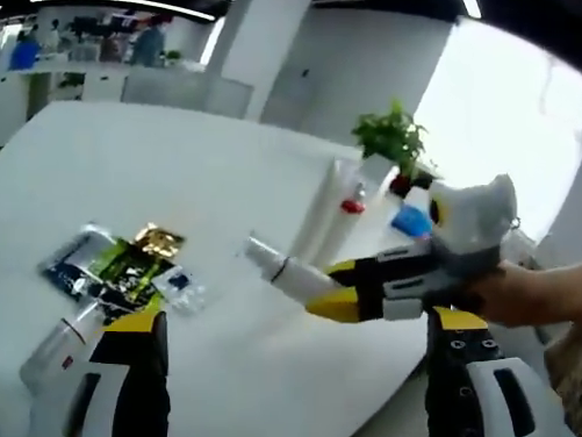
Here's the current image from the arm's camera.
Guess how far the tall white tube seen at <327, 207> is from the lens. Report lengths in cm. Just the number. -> 29.1
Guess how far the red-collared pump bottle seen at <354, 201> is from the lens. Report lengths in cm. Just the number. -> 32.3
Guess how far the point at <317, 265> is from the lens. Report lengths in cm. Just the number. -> 35.6
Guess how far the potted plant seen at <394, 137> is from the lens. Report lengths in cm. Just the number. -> 93.1
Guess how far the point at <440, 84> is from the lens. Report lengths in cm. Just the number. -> 182.9
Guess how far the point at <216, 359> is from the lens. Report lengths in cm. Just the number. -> 20.8
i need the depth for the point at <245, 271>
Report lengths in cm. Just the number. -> 33.0
